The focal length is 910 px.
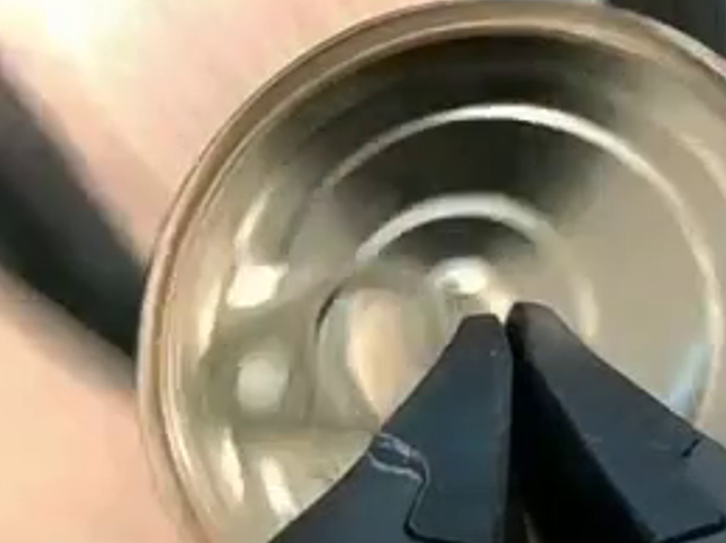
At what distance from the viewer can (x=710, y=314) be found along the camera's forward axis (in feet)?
0.39

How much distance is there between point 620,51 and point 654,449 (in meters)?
0.06

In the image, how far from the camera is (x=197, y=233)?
11.8 cm

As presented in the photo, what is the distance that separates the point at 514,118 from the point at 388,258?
25mm

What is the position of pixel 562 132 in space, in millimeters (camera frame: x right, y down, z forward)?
(27, -19, 120)

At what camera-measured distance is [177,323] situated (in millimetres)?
118

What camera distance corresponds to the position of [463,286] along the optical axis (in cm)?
12.4

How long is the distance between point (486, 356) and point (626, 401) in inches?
0.66

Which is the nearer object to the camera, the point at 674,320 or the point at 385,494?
the point at 385,494

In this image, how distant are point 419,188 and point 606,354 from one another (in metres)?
0.03

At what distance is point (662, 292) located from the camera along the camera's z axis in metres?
0.12

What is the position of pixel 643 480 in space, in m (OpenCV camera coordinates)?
(0.021, 0.016, 0.068)

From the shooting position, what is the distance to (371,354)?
0.12 meters

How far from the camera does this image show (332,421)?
0.12 metres

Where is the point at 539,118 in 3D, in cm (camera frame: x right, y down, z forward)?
(2.4, -2.0, 12.0)

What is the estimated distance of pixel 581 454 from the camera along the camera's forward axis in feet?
0.24

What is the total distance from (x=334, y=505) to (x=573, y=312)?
64 millimetres

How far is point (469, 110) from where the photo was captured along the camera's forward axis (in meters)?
0.12

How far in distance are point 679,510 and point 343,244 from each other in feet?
0.23
